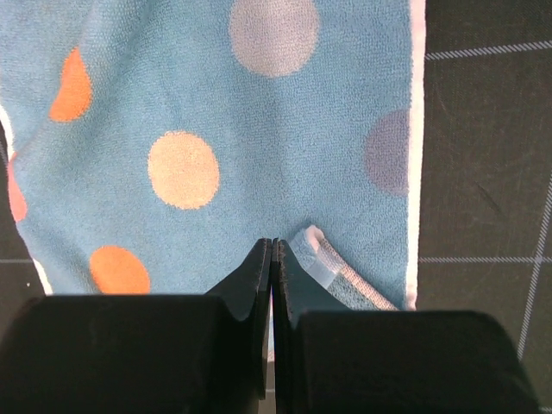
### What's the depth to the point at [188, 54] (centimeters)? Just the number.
17.8

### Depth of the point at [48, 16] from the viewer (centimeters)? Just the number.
18.3

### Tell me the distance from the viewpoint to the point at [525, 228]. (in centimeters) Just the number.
17.9

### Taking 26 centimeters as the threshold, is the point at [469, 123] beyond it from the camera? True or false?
False

